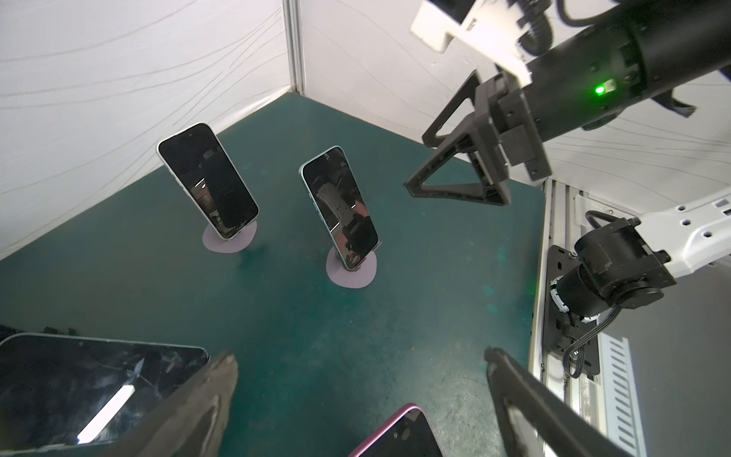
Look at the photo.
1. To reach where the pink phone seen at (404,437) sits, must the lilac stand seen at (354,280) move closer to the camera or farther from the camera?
closer
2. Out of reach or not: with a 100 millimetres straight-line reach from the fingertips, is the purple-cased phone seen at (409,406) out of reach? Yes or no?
yes
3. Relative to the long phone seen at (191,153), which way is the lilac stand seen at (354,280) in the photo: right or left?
right
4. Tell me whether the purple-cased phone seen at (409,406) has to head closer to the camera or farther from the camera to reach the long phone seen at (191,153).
farther
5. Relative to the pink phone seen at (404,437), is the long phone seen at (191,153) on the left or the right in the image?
left
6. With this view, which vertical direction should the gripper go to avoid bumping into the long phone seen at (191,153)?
down
